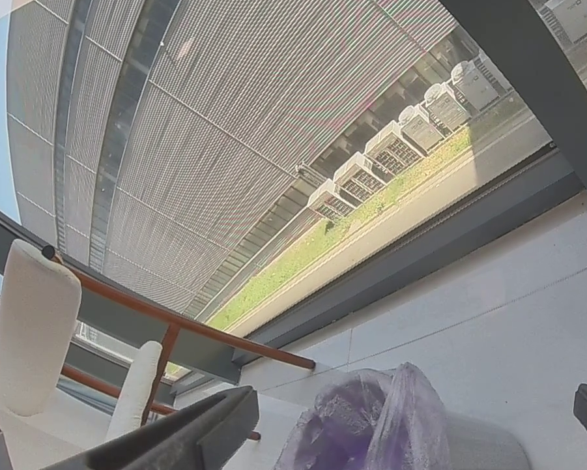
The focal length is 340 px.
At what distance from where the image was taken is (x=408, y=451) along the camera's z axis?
0.793 ft

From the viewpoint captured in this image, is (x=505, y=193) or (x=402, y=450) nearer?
(x=402, y=450)

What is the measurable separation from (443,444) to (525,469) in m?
0.21

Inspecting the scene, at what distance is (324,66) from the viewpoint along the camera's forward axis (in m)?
0.51

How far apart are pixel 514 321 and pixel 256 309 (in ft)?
3.04

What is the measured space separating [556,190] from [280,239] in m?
0.65

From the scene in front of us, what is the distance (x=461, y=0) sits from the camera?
0.757ft

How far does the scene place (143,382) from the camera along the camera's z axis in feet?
1.88

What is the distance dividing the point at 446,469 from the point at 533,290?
0.34 m

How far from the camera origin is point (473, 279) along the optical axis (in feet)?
1.78

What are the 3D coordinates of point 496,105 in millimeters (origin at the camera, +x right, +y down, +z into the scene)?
(311, -214, 449)

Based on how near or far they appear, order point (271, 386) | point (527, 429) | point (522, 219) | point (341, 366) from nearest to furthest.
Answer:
point (527, 429), point (522, 219), point (341, 366), point (271, 386)

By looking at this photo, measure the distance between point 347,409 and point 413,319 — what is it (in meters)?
0.33

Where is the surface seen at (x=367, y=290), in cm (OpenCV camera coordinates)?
(16.6, 12.9, 76.5)

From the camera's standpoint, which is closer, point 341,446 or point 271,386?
point 341,446

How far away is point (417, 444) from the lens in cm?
23.5

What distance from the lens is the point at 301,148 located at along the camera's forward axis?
64.8 centimetres

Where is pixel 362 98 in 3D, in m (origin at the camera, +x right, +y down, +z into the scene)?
(0.103, -0.225, 0.527)

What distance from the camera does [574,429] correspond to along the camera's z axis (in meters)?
0.28

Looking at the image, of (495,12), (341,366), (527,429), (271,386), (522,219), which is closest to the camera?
(495,12)

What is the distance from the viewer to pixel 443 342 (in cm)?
54.4

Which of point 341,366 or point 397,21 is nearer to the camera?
point 397,21

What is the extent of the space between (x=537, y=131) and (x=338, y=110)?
34.7cm
